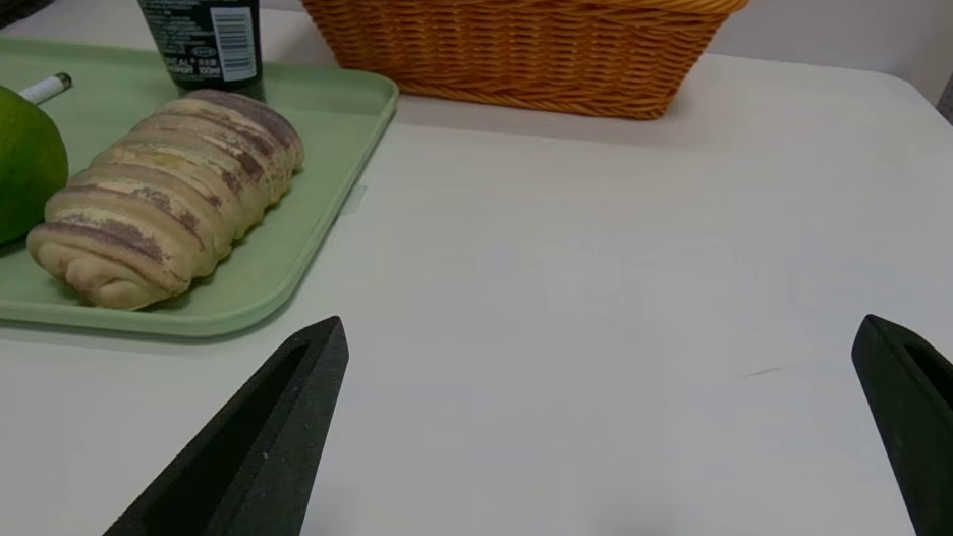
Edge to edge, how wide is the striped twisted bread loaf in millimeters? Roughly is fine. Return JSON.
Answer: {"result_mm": 68}
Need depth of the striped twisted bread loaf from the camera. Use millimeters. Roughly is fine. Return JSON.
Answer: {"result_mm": 255}
